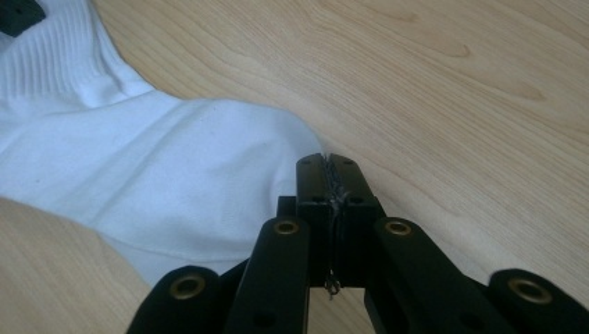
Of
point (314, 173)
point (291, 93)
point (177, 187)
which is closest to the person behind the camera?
point (314, 173)

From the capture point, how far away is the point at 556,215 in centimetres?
16.2

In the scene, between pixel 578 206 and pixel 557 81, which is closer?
pixel 578 206

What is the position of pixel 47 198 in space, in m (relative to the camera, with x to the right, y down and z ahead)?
(-0.131, 0.016, 0.160)

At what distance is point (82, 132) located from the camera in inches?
6.56

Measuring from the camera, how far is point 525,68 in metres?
0.190

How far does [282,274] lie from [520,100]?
7.79 inches

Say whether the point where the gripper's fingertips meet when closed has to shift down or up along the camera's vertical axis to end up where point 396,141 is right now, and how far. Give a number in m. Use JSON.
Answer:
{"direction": "up", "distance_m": 0.024}

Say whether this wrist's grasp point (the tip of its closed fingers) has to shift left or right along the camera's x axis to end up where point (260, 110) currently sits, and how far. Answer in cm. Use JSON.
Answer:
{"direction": "left", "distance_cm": 2.8}

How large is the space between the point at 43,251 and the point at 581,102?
0.320 m

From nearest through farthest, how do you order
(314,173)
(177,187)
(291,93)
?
(314,173) < (177,187) < (291,93)

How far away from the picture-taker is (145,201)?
0.155 metres

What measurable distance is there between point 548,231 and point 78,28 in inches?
11.83

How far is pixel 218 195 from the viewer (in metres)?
0.157

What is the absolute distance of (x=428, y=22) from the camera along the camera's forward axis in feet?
0.660

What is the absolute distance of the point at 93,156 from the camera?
166mm

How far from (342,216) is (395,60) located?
148 mm

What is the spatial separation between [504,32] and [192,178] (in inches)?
8.66

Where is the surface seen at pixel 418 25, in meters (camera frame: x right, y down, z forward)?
(0.084, -0.095, 0.201)

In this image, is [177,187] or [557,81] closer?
[177,187]

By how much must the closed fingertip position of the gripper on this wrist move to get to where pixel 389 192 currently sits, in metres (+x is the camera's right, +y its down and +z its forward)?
(0.044, 0.006, 0.054)

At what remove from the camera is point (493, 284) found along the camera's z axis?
5.8 cm

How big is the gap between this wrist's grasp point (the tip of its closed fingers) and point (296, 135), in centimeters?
6.4

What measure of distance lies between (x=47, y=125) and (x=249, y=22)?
0.134 m

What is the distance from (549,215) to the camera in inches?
6.39

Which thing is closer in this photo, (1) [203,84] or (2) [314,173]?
(2) [314,173]

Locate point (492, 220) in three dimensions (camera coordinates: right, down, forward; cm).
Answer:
(10.7, 2.8, 16.1)
